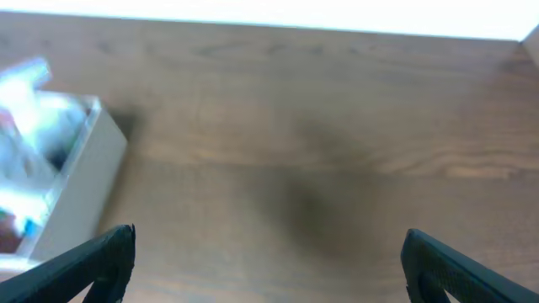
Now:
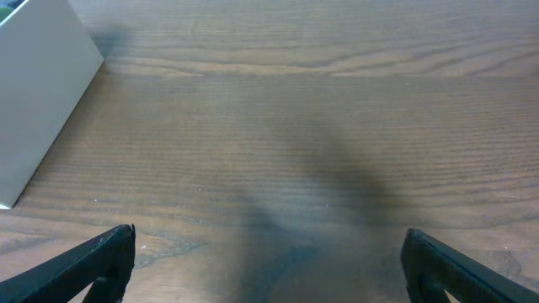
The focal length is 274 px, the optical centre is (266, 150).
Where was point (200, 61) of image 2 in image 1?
[204, 148]
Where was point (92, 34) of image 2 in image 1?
[115, 114]
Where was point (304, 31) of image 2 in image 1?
[284, 121]
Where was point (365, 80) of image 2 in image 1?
[325, 173]
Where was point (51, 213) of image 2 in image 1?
hidden
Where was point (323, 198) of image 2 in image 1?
[288, 271]
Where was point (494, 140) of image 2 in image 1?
[404, 228]
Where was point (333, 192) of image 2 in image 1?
[294, 266]
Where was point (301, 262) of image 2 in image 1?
out of view
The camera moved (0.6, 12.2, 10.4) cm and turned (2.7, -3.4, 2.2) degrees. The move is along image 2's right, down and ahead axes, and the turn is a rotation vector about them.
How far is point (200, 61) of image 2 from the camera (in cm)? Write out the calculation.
Same point in image 1: (204, 148)
Lens distortion: small
With the camera's turn undone = (204, 148) rotated by (-2.7, 3.4, -2.2) degrees = (221, 163)
Parallax in y = 163 - 61 = 102 px
Pixels from centre = 163 - 150 = 13 px
Depth = (focal length * move down - pixels from centre * move ahead) / parallax = (274 * 12.2 - 13 * 10.4) / 102 = (3342.8 - 135.2) / 102 = 3207.6 / 102 = 31.4 cm
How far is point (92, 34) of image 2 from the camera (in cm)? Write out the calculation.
Same point in image 1: (115, 114)
Lens distortion: small
With the camera's turn undone = (115, 114) rotated by (-2.7, 3.4, -2.2) degrees = (135, 133)
Parallax in y = 133 - 34 = 99 px
Pixels from centre = 133 - 150 = -17 px
Depth = (focal length * move down - pixels from centre * move ahead) / parallax = (274 * 12.2 - (-17) * 10.4) / 99 = (3342.8 - (-176.8)) / 99 = 3519.6 / 99 = 35.6 cm
